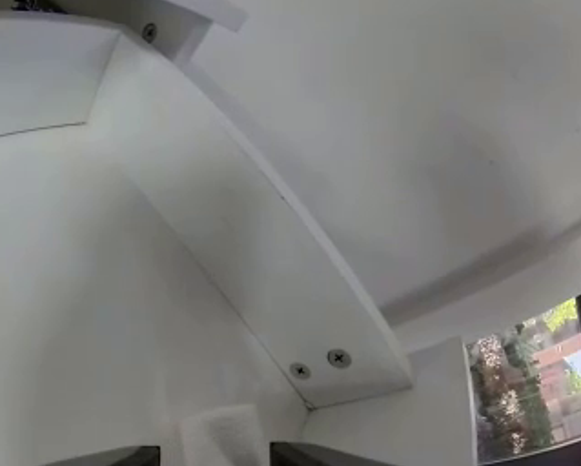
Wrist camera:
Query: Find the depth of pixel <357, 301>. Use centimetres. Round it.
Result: 14 cm
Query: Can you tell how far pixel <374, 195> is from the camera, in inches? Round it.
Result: 19 in
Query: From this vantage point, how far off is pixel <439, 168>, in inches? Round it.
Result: 18 in
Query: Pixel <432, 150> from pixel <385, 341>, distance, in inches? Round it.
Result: 16 in
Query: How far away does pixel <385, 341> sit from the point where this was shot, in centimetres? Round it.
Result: 14 cm
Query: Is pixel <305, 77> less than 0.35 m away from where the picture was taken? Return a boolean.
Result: false
